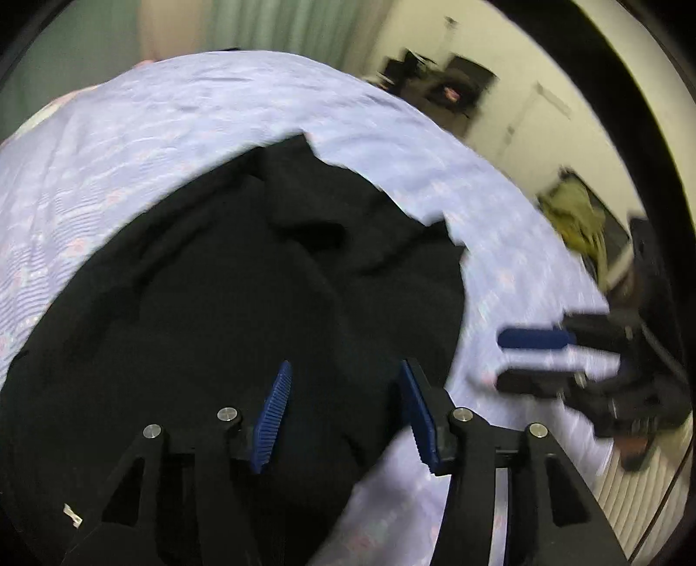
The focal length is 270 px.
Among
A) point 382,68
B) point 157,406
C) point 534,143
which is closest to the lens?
point 157,406

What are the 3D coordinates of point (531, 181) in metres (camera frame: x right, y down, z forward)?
(1.371, -0.831, 1.485)

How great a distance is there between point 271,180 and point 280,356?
0.15 metres

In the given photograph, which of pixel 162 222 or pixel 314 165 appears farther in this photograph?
pixel 314 165

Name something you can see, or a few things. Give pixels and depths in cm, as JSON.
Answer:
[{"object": "rumpled black fabric pants", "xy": [225, 304], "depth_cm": 15.1}, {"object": "lilac floral bed", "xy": [153, 130], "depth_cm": 25.3}]

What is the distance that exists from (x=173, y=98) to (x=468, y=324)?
59.8 centimetres

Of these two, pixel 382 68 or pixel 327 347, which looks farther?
pixel 382 68

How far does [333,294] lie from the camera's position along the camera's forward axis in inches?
6.69

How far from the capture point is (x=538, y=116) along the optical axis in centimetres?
121.6

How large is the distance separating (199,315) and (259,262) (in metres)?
0.06

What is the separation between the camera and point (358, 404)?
0.443 ft

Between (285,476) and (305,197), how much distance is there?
0.632 feet

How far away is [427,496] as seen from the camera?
127mm

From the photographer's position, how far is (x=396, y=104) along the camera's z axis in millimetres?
566

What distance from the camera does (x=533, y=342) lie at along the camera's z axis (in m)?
0.11

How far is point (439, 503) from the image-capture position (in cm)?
12.5

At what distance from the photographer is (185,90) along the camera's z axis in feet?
1.17

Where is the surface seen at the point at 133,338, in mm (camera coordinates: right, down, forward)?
(-126, 26, 122)
